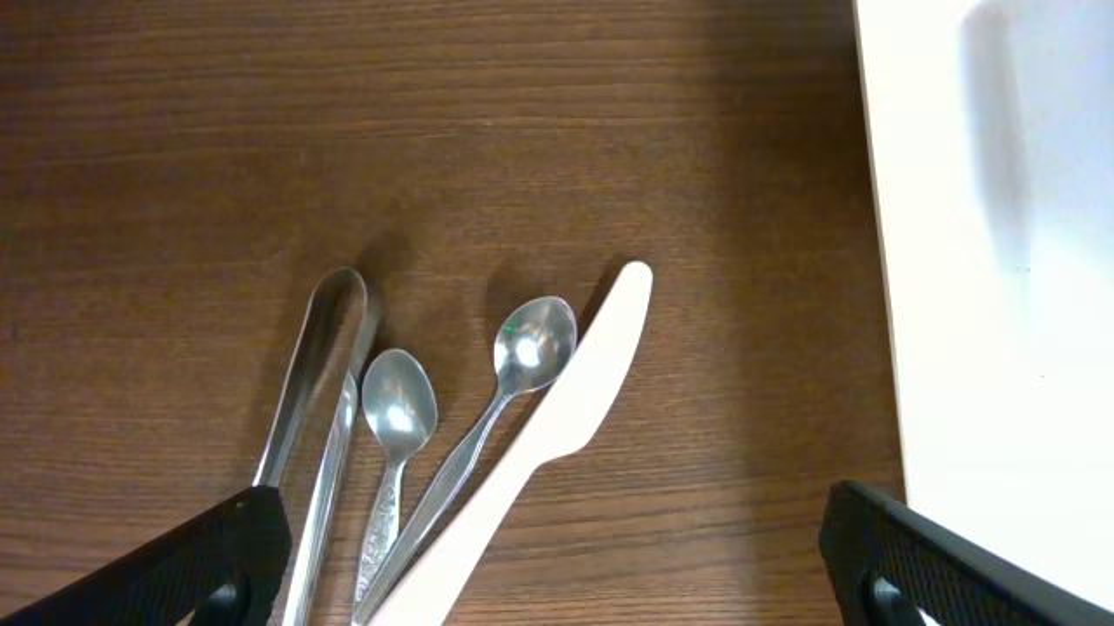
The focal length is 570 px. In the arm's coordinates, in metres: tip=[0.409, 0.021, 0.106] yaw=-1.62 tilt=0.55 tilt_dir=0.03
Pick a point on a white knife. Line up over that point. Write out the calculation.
White knife: at (563, 425)
Where the gripper would land: (569, 435)
Gap right in the picture ≈ -0.002 m
Gap up in the picture ≈ 0.004 m
Picture right, in the arm's axes = (cos(yaw), sin(yaw)) = (cos(-1.62), sin(-1.62)) = (-0.049, -0.999)
Picture up, in the arm's axes = (-sin(yaw), cos(yaw)) = (0.999, -0.049)
Move = gap right · picture right + gap up · picture up = -0.002 · (-0.049, -0.999) + 0.004 · (0.999, -0.049) = (0.004, 0.002) m
New position = tip + move = (0.409, 0.021) + (0.004, 0.002) = (0.413, 0.023) m
Length of the move = √(0.004² + 0.002²) = 0.004 m
Lined up already (within 0.02 m)? 0.004 < 0.02, so yes
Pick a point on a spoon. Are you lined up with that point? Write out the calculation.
Spoon: at (395, 393)
Where the gripper would land: (569, 435)
Gap right in the picture ≈ -0.059 m
Gap up in the picture ≈ 0.016 m
Picture right, in the arm's axes = (cos(yaw), sin(yaw)) = (cos(-1.62), sin(-1.62)) = (-0.049, -0.999)
Picture up, in the arm's axes = (-sin(yaw), cos(yaw)) = (0.999, -0.049)
Move = gap right · picture right + gap up · picture up = -0.059 · (-0.049, -0.999) + 0.016 · (0.999, -0.049) = (0.019, 0.058) m
New position = tip + move = (0.409, 0.021) + (0.019, 0.058) = (0.428, 0.079) m
Length of the move = √(0.019² + 0.058²) = 0.061 m
Lined up (within 0.02 m)? 0.061 ≥ 0.02, so no
